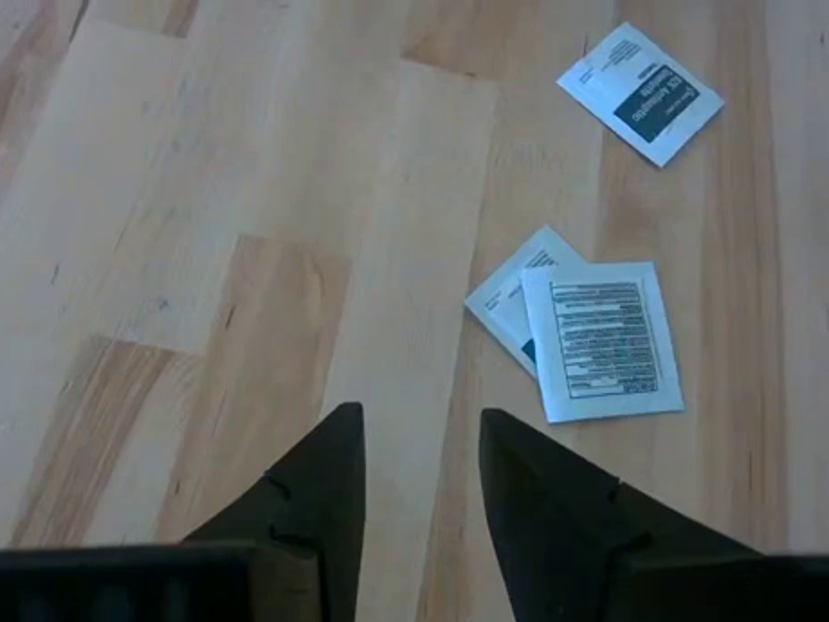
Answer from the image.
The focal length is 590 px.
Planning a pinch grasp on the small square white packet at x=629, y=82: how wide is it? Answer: About 56 mm.
